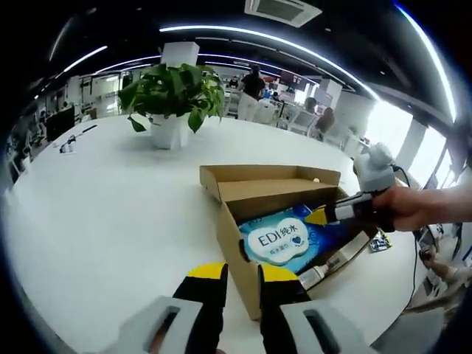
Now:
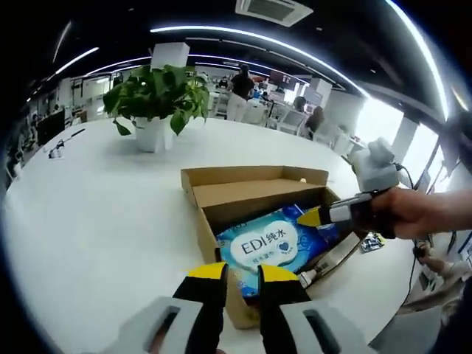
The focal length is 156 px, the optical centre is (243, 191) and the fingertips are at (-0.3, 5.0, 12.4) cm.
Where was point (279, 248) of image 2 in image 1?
[292, 241]
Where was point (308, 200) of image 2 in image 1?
[322, 199]
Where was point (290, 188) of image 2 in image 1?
[304, 187]
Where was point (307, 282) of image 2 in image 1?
[320, 276]
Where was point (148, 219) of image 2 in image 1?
[165, 214]
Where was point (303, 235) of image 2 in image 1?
[312, 231]
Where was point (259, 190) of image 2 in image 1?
[276, 188]
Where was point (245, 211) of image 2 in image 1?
[263, 207]
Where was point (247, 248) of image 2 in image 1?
[264, 241]
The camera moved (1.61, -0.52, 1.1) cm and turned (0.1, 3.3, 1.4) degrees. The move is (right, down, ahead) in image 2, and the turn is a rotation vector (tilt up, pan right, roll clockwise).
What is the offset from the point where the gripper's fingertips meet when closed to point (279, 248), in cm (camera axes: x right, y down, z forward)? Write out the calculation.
Match in image 1: (292, 241)
Lens distortion: small
Without the rotation = (292, 241) rotated by (-0.1, -3.3, -1.4) degrees = (284, 239)
Parallax in y = 239 - 248 = -9 px, too small to triangulate
Estimated depth ≈ 21.9 cm
Right of the camera ≈ 5.4 cm
Down from the camera ≈ 8.5 cm
Offset = (right, down, depth) - fingertips = (5.4, 8.5, 21.9) - (-0.3, 5.0, 12.4) = (5.7, 3.5, 9.5) cm
Would the fingertips close on that exact spot? no
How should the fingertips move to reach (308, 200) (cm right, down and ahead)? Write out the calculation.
Match in image 1: (322, 199)
Lens distortion: small
Without the rotation = (322, 199) rotated by (-0.1, -3.3, -1.4) degrees = (311, 197)
Parallax in x = 311 - 308 = 3 px, too small to triangulate
Estimated depth ≈ 31.8 cm
Right of the camera ≈ 14.3 cm
Down from the camera ≈ 2.0 cm
Offset = (right, down, depth) - fingertips = (14.3, 2.0, 31.8) - (-0.3, 5.0, 12.4) = (14.6, -3.0, 19.4) cm
Would the fingertips close on that exact spot? no
